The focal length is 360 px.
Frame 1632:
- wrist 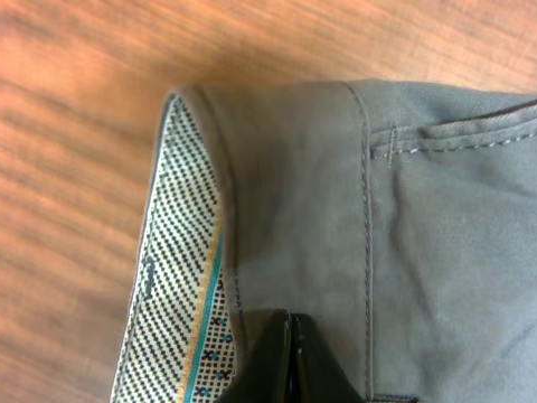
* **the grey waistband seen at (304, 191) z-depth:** 3.9 inches
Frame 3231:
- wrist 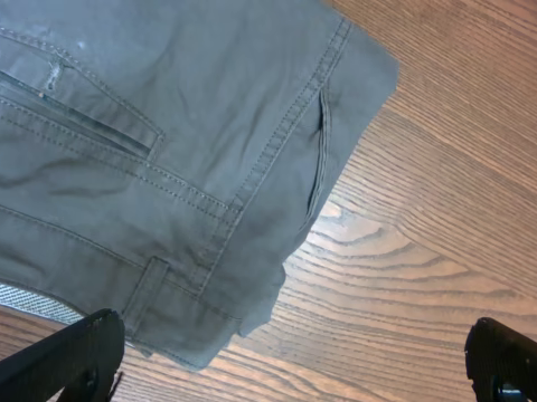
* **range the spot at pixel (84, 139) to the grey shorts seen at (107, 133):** 0.5 inches
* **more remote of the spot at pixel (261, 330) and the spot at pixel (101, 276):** the spot at pixel (261, 330)
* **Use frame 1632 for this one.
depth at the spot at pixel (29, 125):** 4.1 inches
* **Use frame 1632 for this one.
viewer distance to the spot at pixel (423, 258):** 3.8 inches
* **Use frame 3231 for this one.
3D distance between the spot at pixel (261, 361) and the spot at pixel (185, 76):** 7.9 inches
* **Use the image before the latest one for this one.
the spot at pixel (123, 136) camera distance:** 4.0 inches
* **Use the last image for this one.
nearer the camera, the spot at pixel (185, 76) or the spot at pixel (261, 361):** the spot at pixel (185, 76)
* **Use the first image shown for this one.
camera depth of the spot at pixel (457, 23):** 3.7 inches
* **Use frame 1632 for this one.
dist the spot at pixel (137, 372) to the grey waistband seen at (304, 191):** 2.7 inches
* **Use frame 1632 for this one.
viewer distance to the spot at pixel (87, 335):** 4.1 inches
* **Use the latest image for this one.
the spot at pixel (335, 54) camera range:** 9.3 inches
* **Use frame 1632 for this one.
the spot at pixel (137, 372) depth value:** 4.0 inches
